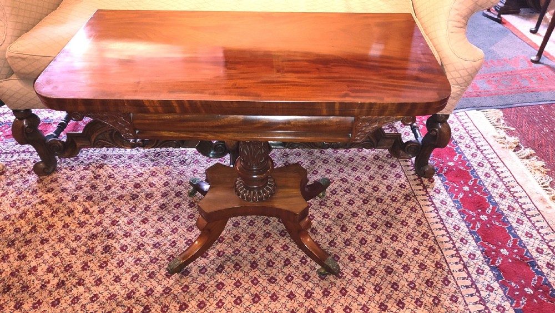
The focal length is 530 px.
What's the distance to the carved scroll leg at pixel column 33, row 139 from the camera position? Use a full sentence.
Answer: The carved scroll leg at pixel column 33, row 139 appears at a camera distance of 1.73 m.
